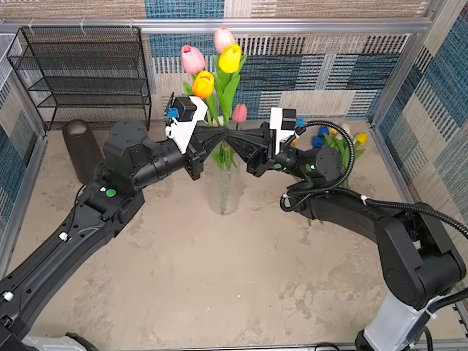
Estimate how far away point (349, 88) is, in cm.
120.1
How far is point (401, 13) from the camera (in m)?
0.988
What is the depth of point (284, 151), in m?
0.700
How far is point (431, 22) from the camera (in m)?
0.957
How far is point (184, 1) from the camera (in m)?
0.941
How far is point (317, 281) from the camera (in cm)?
88.1
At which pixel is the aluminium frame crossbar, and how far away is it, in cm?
(418, 25), 99.2 cm
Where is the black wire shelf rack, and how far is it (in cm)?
(95, 76), 113.0 cm
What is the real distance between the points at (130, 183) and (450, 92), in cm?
88.8
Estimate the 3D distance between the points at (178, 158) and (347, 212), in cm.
30.8
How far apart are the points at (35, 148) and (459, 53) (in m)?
1.305
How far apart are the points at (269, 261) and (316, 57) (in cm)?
64.6
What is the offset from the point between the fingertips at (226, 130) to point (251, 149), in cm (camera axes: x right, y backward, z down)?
5.5, -5.4, 3.4
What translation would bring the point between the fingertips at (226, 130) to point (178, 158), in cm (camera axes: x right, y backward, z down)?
-8.6, 5.7, 5.2
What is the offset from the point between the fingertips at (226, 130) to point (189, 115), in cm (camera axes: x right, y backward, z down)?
-6.7, 10.4, -1.6
